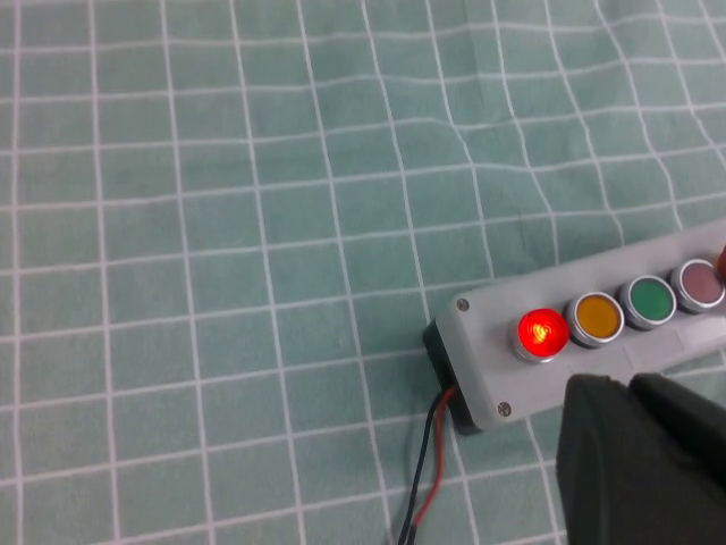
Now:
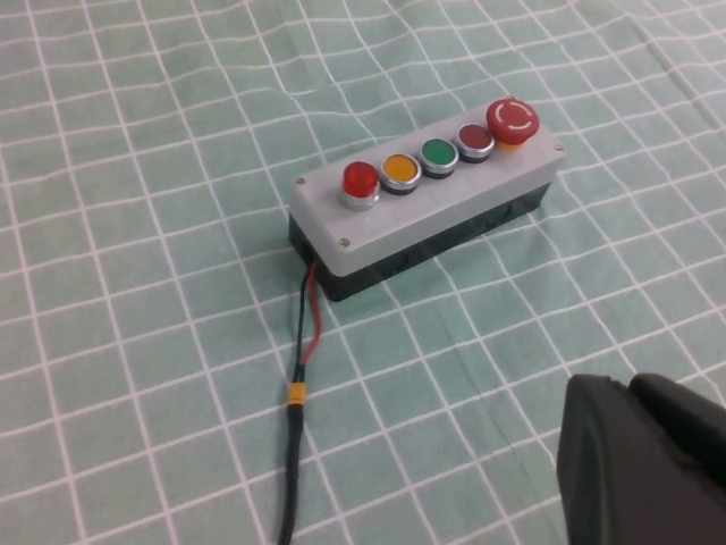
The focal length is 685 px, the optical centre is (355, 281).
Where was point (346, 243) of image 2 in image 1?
[506, 410]
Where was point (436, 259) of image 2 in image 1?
hidden
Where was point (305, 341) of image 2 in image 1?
[421, 488]
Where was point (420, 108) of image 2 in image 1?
[615, 175]
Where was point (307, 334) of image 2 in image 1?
[425, 478]
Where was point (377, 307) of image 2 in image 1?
[514, 454]
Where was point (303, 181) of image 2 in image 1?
[467, 304]
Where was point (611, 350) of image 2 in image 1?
out of view
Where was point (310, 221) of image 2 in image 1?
[464, 361]
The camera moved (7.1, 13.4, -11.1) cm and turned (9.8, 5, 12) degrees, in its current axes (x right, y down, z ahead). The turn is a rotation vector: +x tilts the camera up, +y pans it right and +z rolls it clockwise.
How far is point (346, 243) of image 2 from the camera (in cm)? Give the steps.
In image 1: (506, 410)
Lens distortion: small
Corrected for the turn = (506, 410) rotated by (-9.8, -5, -12) degrees = (486, 503)
Parallax in y = 503 - 243 = 260 px
Pixels from centre = 503 - 281 = 222 px
Depth = (focal length * move down - pixels from centre * move ahead) / parallax = (685 * 13.4 - 222 * (-11.1)) / 260 = (9179 - (-2464.2)) / 260 = 11643.2 / 260 = 44.8 cm
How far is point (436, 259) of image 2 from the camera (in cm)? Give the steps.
In image 1: hidden, so can't triangulate
Estimated depth ~ 52.7 cm
